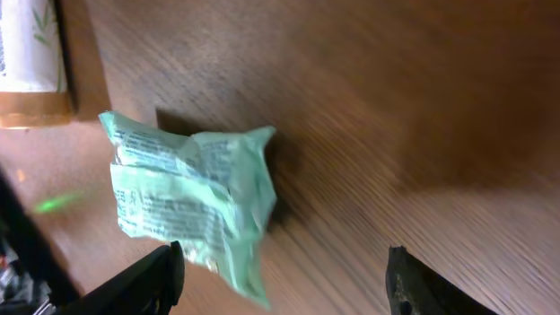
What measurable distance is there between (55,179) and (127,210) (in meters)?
0.212

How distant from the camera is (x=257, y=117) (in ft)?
0.458

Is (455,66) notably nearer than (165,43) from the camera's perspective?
Yes

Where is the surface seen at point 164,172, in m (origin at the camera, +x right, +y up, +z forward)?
(-0.055, -0.007, 0.138)

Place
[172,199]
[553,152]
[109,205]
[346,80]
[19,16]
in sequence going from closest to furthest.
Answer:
[553,152] < [346,80] < [172,199] < [19,16] < [109,205]

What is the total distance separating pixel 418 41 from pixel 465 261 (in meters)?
0.080

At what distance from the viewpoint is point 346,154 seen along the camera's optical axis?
12.0 centimetres

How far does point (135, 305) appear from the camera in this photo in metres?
0.072

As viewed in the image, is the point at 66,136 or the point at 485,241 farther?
the point at 66,136

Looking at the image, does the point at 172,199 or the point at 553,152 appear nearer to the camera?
the point at 553,152

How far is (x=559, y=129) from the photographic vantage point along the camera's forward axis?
0.275ft

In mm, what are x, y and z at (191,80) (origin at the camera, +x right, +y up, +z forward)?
(-48, 42, 157)

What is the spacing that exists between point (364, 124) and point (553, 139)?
0.182ft

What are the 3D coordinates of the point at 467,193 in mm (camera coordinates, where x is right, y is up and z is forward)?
(65, -12, 100)

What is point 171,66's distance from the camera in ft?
0.532

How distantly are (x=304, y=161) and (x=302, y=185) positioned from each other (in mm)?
12

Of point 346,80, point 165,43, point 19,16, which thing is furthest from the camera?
point 19,16

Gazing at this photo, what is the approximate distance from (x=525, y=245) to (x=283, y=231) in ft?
0.315

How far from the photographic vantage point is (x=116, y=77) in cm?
19.3

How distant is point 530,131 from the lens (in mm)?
87

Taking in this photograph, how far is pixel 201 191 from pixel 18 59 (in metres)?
0.173

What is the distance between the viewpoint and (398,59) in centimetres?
10.1

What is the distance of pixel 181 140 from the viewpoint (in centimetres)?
14.2
